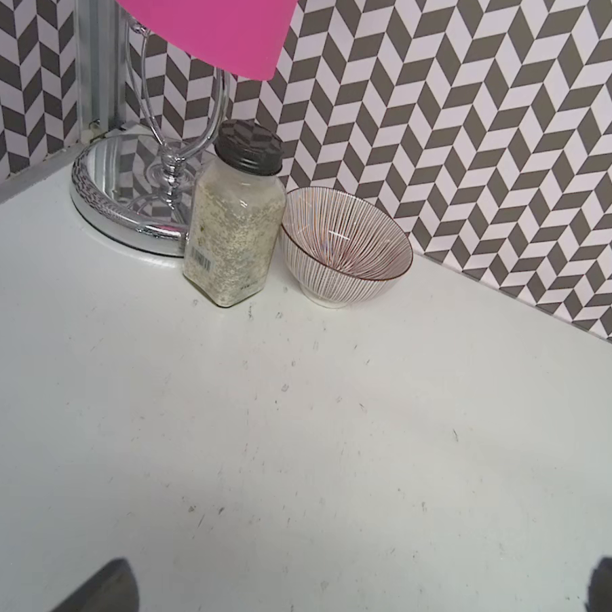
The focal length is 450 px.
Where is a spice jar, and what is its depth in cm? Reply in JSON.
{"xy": [237, 186], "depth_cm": 28.7}
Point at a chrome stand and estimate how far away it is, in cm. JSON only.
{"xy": [134, 172], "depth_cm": 39.0}
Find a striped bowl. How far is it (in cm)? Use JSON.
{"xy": [346, 245], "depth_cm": 41.4}
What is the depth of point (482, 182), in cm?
47.9
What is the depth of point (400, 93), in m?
0.439
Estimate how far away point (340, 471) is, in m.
0.288
